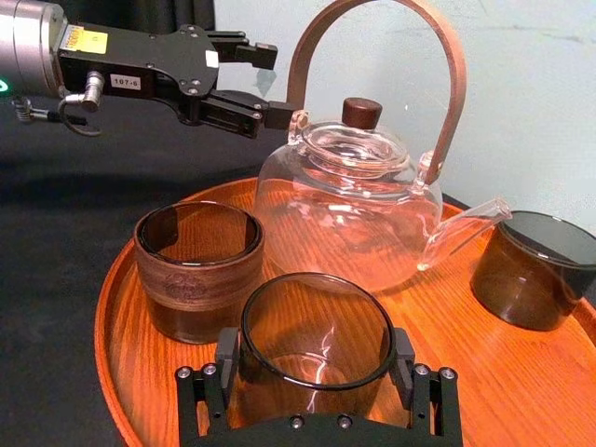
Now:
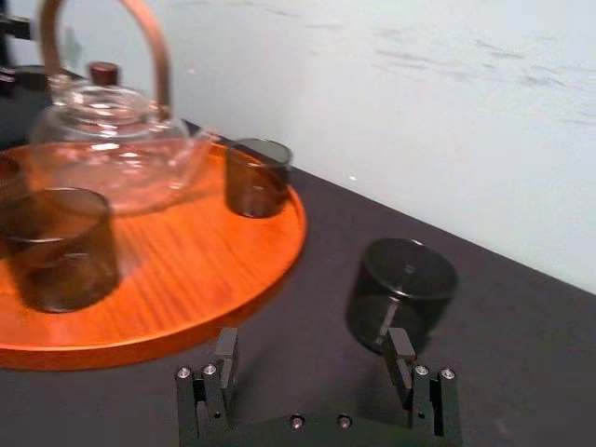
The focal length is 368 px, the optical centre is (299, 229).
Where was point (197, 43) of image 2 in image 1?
[420, 74]
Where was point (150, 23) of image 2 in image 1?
[457, 50]
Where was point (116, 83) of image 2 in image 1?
[373, 127]
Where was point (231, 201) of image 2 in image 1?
[483, 293]
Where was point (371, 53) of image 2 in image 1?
out of view
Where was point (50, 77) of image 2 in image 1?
[293, 113]
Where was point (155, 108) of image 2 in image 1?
[426, 165]
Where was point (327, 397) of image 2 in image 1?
out of view
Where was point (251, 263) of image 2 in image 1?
[551, 417]
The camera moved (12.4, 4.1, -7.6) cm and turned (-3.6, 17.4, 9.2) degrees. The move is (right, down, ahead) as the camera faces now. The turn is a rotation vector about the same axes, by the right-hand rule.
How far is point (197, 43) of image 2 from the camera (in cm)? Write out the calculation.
Same point in image 1: (420, 74)
Lens distortion: small
Without the rotation = (420, 74) rotated by (3.6, -17.4, -9.2) degrees = (279, 45)
Disparity in x = 279 - 197 = 82 px
Pixels from centre = 279 - 299 = -20 px
Depth = (focal length * move right - pixels from centre * move ahead) / disparity = (368 * 12.4 - (-20) * (-7.6)) / 82 = (4563.2 - 152) / 82 = 4411.2 / 82 = 53.8 cm
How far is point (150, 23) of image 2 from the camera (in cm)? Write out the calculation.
Same point in image 1: (457, 50)
Lens distortion: small
Without the rotation = (457, 50) rotated by (3.6, -17.4, -9.2) degrees = (310, 20)
Disparity in x = 310 - 150 = 160 px
Pixels from centre = 310 - 299 = 11 px
Depth = (focal length * move right - pixels from centre * move ahead) / disparity = (368 * 12.4 - 11 * (-7.6)) / 160 = (4563.2 - (-83.6)) / 160 = 4646.8 / 160 = 29.0 cm
